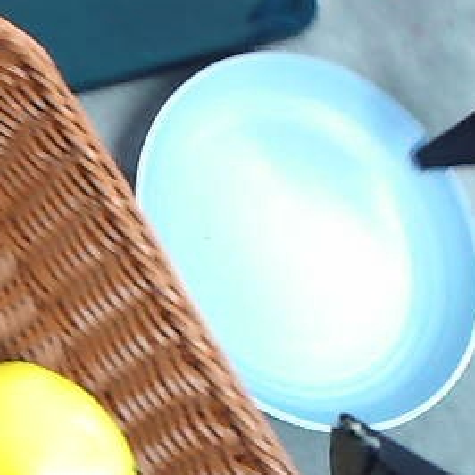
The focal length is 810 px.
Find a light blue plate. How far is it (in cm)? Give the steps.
Location: (325, 254)
Opposite edges: (222, 63), (422, 409)
Size in the image = √((422 - 222)² + (409 - 63)²) = 400 px
Real size ≈ 21.2 cm
Distance = focal length × real size / size in the image = 810 × 21.2 / 400 = 42.9 cm
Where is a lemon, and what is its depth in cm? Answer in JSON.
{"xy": [25, 445], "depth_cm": 26.7}
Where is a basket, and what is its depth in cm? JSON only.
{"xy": [16, 249], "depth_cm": 34.9}
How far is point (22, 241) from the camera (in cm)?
34.7
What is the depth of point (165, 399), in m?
0.323
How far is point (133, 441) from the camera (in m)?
0.334
